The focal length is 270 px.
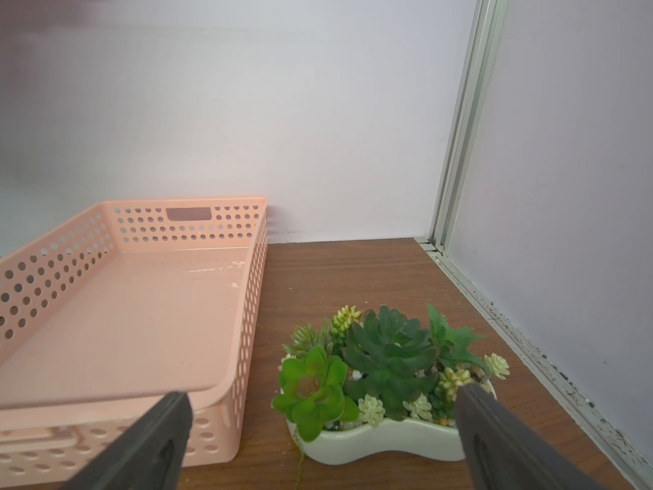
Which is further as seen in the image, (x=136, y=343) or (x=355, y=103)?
(x=355, y=103)

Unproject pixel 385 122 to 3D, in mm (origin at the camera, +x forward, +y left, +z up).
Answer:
(468, -98, 191)

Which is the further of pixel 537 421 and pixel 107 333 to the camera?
pixel 107 333

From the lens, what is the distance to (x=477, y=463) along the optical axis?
86mm

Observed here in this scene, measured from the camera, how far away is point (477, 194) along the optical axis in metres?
0.47

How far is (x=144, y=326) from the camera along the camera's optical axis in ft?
0.99

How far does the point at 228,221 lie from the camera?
0.44 m

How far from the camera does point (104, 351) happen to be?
27.0 cm

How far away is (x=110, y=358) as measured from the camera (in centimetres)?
26.4

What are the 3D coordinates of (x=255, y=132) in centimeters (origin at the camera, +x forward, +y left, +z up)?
(43.4, 11.5, 16.9)

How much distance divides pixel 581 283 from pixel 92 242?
614 mm

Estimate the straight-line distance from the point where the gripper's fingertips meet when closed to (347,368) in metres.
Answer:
0.10

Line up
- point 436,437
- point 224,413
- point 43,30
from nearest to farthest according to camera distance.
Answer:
point 224,413 → point 436,437 → point 43,30

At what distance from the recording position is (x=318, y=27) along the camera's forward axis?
1.301ft

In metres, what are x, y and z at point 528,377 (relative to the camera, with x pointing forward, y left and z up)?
(0.282, -0.195, -0.120)

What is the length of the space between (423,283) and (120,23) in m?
0.53

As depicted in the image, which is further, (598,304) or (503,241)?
(503,241)

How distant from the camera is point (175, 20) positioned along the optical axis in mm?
359

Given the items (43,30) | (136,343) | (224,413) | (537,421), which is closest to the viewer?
(224,413)

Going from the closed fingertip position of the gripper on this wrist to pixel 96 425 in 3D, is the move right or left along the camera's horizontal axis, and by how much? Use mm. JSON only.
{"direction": "left", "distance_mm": 119}

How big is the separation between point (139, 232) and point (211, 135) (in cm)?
18.6

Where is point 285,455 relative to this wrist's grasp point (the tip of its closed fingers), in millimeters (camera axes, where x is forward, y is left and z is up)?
(111, 25, -98)

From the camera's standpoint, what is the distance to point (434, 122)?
48.3 cm

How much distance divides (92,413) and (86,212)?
0.33 meters

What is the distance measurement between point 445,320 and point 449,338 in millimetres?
26

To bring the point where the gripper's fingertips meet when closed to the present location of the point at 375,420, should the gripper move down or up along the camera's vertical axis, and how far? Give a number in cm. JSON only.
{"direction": "down", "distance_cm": 5.2}

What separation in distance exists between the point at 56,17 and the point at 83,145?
14.8 cm
